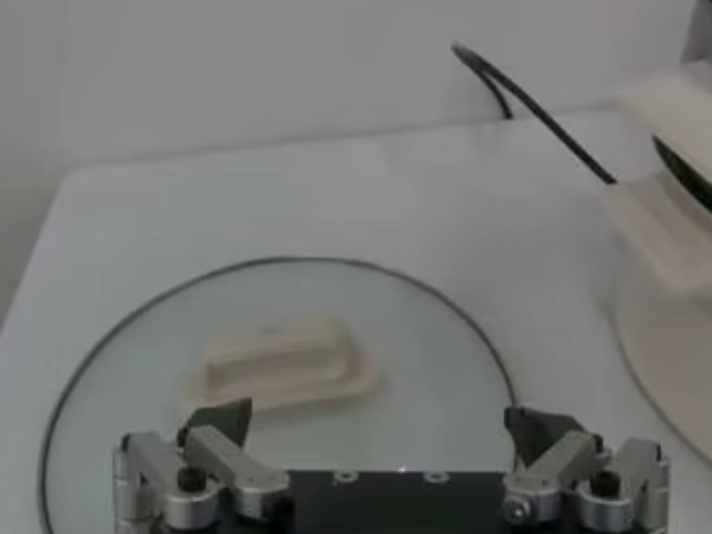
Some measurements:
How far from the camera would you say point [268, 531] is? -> 5.4 inches or so.
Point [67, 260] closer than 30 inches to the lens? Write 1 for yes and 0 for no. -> 1
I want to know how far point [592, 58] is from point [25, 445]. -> About 23.5 inches, straight-line.
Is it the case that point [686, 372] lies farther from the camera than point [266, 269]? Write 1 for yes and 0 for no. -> 0
